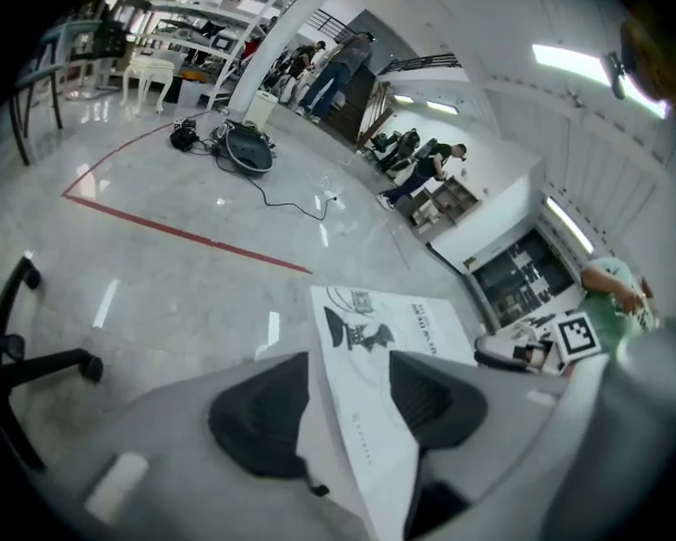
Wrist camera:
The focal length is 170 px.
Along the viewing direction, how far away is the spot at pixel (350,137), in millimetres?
Approximately 3403 mm.
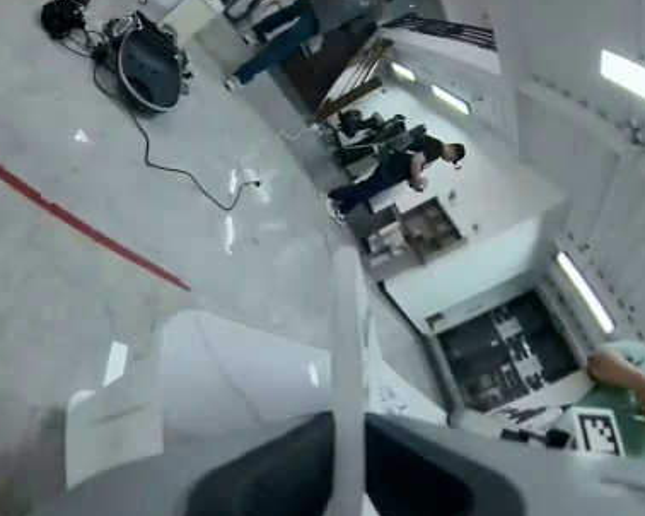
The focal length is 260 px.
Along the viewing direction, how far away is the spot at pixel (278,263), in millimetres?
Approximately 1263 mm.
